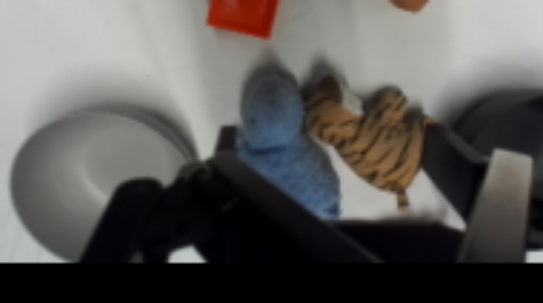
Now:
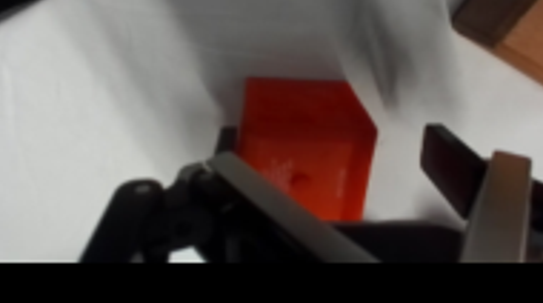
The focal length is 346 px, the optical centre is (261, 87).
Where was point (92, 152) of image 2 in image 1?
out of view
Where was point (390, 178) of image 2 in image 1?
[297, 39]
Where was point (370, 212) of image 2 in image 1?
[284, 62]
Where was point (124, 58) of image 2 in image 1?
out of view
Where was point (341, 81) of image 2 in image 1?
out of view
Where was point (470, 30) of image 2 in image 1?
out of view
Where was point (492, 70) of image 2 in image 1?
out of view
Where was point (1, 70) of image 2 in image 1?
out of view
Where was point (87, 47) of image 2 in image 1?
out of view
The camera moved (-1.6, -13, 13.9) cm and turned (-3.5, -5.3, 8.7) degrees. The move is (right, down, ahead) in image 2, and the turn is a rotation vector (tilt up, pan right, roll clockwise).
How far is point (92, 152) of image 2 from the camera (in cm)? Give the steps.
Same point in image 1: out of view, so can't triangulate
Depth ≈ 20.0 cm
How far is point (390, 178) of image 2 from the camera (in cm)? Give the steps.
Same point in image 1: (297, 39)
Lens distortion: small
Without the rotation = (297, 39) rotated by (3.5, 5.3, -8.7) degrees = (321, 9)
Shift in y = 9 − 178 = -169 px
Pixels from centre = 9 − 87 = -78 px
Depth = (focal length × move down − pixels from centre × move ahead) ÷ shift = (346 × (-13) − (-78) × 13.9) ÷ (-169) = (-4498 − (-1084.2)) ÷ (-169) = -3413.8 ÷ (-169) = 20.2 cm
